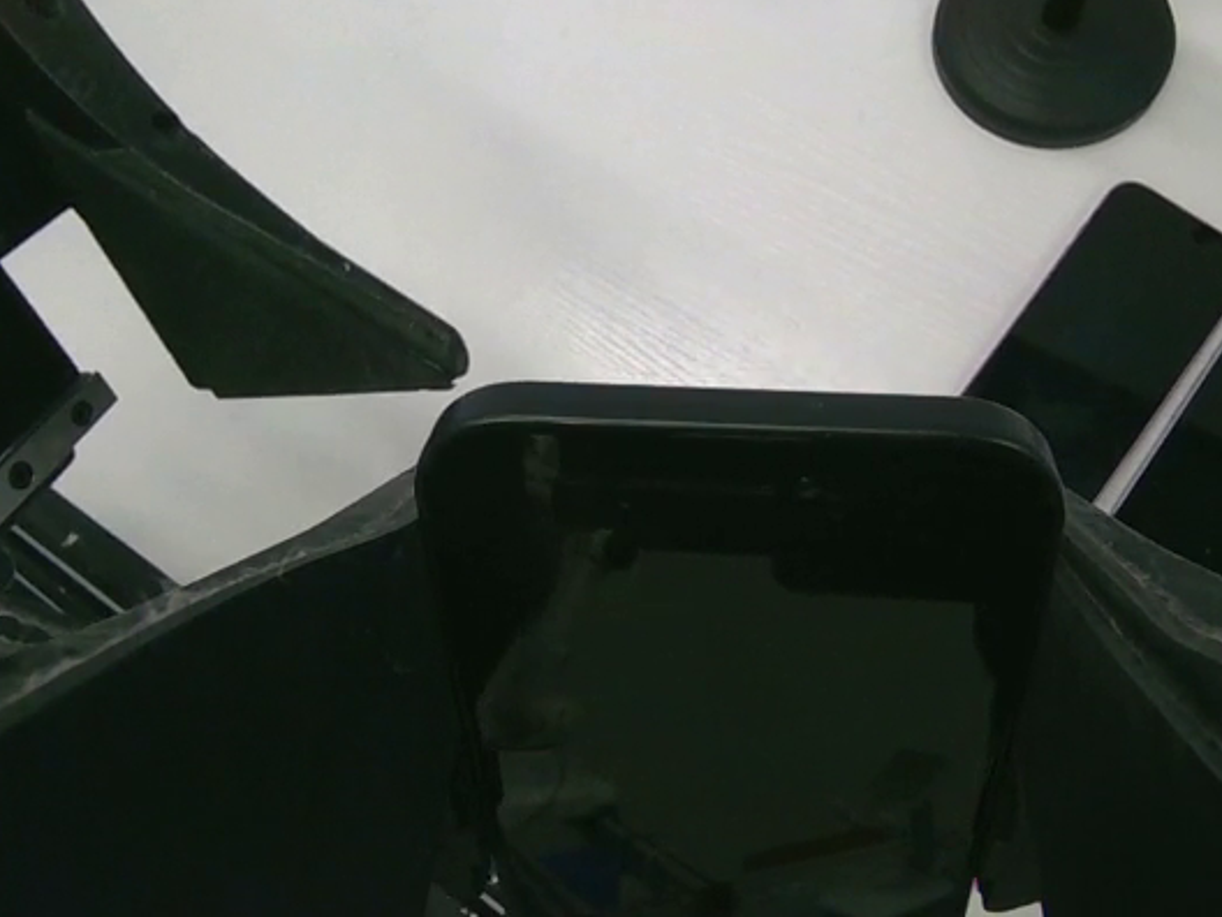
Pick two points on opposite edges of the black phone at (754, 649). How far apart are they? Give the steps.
Actual size ≈ 6.6 cm
Endpoints: (450, 649), (1038, 649)
Apparent size = 1038 - 450 = 588 px
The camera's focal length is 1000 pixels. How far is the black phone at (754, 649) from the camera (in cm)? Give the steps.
Depth = focal length * actual size / apparent size = 1000 * 6.6 / 588 = 11.2 cm
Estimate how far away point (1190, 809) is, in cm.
7.9
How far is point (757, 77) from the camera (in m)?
0.485
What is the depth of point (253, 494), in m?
0.447
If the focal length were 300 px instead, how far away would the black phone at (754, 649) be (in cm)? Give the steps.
Depth = focal length * actual size / apparent size = 300 * 6.6 / 588 = 3.4 cm
